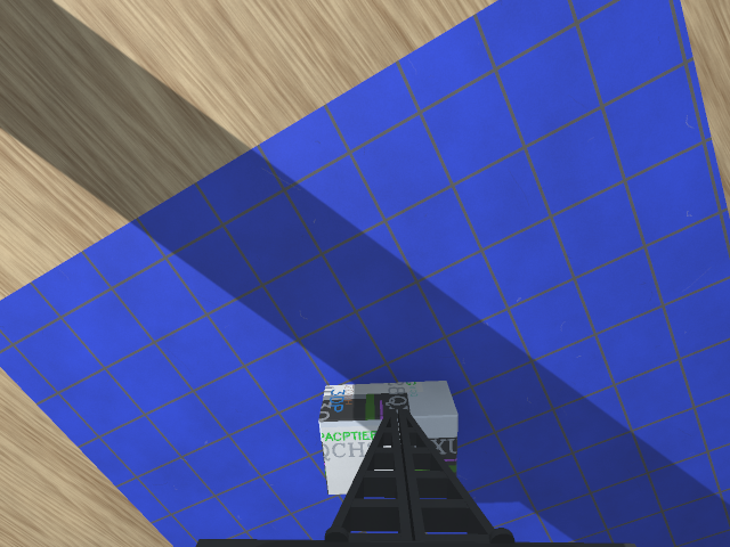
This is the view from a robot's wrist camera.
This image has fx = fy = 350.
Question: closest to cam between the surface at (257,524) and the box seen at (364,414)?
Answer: The box seen at (364,414)

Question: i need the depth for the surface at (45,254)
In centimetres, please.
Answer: About 20.0 cm

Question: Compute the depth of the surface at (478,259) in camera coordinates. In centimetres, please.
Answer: About 19.7 cm

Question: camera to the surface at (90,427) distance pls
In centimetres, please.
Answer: About 23.7 cm

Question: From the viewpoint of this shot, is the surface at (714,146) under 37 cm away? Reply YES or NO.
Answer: YES

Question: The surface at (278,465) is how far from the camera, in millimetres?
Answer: About 244 mm

